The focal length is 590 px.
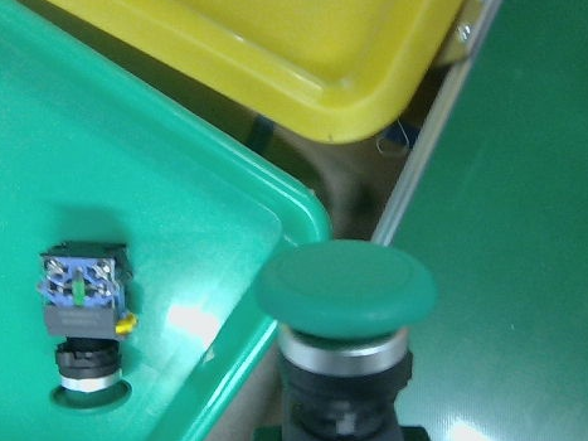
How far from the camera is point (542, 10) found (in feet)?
0.68

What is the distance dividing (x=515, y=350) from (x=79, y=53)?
0.701ft

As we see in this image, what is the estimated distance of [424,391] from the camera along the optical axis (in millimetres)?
236

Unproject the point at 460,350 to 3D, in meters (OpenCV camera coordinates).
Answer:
(0.067, 0.052, 0.232)

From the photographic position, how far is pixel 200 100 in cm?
27.8

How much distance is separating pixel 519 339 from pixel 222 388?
0.14 m

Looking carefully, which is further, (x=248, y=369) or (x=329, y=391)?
(x=248, y=369)

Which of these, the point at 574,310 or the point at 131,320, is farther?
the point at 131,320

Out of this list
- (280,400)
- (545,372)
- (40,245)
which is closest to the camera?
(545,372)

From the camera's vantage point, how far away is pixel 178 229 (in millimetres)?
289

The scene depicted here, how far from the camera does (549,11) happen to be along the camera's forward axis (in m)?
0.21

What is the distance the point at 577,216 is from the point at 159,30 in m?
0.18

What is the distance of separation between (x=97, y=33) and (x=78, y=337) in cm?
13.9

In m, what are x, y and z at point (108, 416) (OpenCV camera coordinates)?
(-0.100, 0.106, 0.312)

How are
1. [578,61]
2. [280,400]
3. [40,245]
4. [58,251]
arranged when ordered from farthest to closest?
[280,400] → [40,245] → [58,251] → [578,61]

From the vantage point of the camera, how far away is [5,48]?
266 mm

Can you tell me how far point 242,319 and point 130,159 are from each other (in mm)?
94

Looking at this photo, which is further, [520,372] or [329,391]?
[520,372]

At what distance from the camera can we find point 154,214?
0.29 m

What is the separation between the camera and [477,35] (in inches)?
8.23

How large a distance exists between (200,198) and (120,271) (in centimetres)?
5.2

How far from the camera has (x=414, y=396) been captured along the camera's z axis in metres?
0.24

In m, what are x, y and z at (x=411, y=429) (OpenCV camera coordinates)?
(0.031, 0.055, 0.150)
